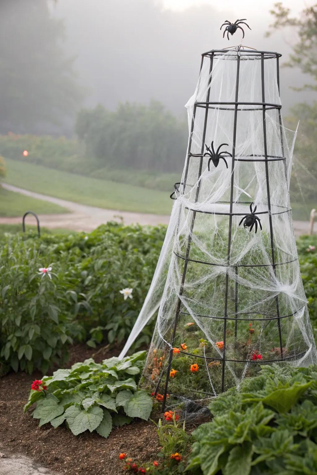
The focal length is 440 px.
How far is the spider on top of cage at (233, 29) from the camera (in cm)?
199.1
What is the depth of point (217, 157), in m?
1.988
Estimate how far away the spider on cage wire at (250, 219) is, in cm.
193.9
